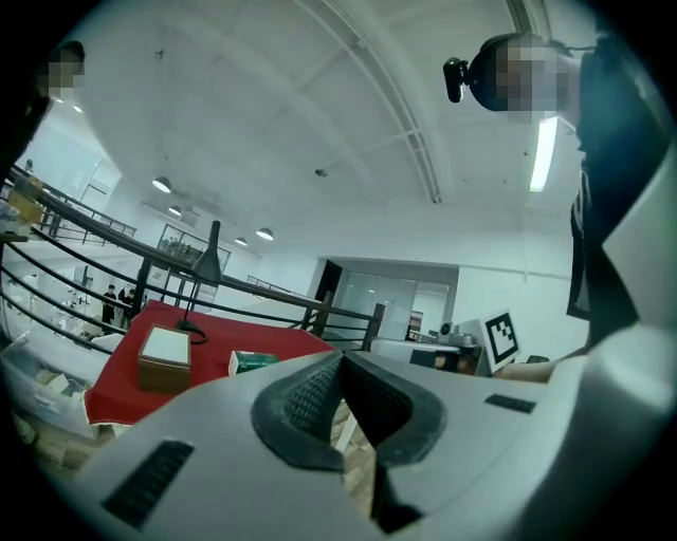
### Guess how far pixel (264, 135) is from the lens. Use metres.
2.49

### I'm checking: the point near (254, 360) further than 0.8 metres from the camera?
no

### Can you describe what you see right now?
I see my gripper in front of a table with a red cloth that holds a box and a dark lamp, beside a railing in a bright indoor space with people nearby.

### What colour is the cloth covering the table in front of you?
Red.

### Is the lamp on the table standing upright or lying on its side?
The lamp is standing upright.

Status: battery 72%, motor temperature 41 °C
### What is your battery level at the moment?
72%.

